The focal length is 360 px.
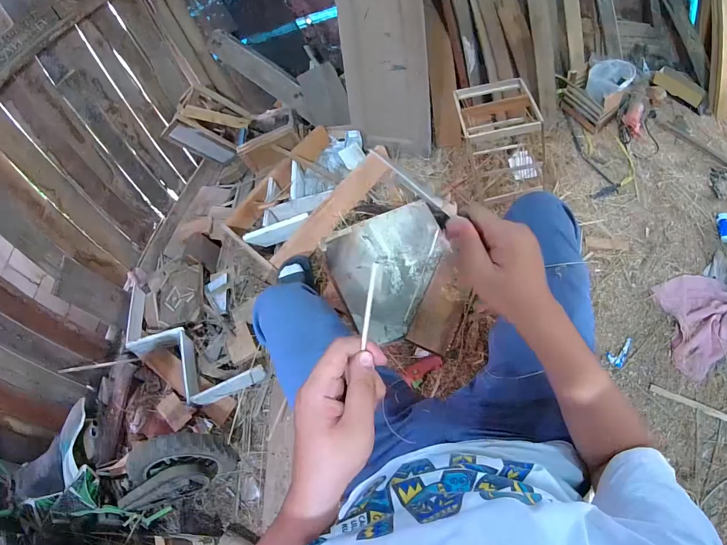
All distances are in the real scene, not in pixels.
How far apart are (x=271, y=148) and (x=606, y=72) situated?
133.1 cm

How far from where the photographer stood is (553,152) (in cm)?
108.5

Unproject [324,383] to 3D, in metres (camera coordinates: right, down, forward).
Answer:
(-0.031, 0.087, 0.273)

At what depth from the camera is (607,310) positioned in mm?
840

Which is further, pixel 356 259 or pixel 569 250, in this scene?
pixel 356 259

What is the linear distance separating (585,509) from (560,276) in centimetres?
31.9

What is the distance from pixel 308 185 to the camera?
1.391 meters

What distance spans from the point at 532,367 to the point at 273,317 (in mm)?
451

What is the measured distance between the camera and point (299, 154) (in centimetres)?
143.7

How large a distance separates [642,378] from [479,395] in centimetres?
63.3

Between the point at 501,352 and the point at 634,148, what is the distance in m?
1.069

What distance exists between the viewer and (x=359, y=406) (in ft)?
0.893

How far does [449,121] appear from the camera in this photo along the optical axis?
4.092 ft

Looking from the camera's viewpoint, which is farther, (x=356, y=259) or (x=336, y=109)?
(x=336, y=109)

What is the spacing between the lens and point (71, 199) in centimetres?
109.6

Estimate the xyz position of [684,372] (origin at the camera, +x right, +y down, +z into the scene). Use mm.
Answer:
(878, 270, 663)

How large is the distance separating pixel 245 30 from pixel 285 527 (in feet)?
6.131

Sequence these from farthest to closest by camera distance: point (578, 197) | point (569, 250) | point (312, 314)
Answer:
point (578, 197) > point (312, 314) > point (569, 250)

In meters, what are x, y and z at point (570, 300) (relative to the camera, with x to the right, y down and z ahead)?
(0.286, 0.039, 0.439)

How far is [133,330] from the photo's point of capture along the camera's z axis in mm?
1168

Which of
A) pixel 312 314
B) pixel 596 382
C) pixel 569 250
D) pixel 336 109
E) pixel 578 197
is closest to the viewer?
pixel 596 382

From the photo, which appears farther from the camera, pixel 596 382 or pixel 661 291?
pixel 661 291

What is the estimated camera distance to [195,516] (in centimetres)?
90.7
